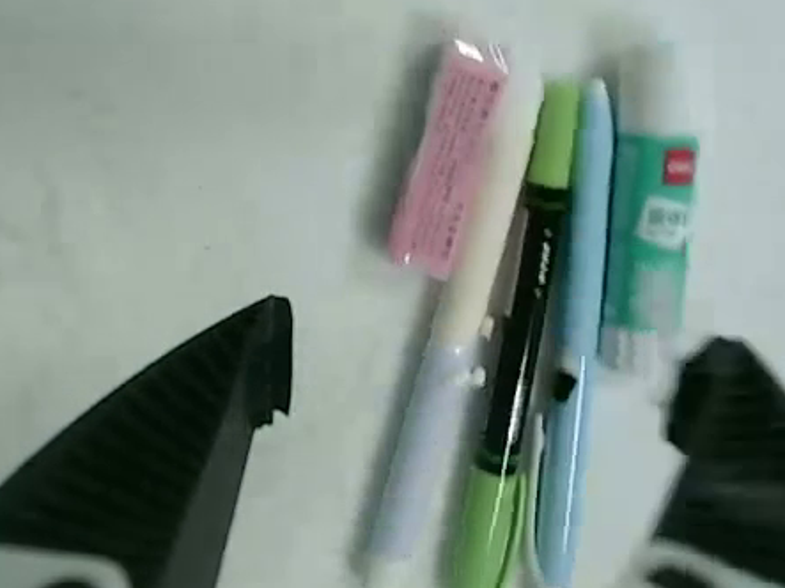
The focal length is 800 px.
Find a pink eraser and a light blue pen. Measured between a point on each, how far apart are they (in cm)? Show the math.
Pink eraser: at (445, 160), depth ≈ 21.7 cm
Light blue pen: at (569, 356), depth ≈ 22.5 cm
Difference in the image plane ≈ 6.5 cm
Depth difference = 22.5 - 21.7 = 0.8 cm
Total distance = √(difference in the image plane² + depth difference²) = √(6.5² + 0.8²) = 6.5 cm
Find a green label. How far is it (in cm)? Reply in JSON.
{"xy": [654, 234], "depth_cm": 21.4}
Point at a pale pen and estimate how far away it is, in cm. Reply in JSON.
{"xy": [433, 447], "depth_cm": 22.7}
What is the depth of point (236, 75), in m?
0.219
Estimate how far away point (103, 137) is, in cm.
21.8
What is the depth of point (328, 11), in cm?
21.9
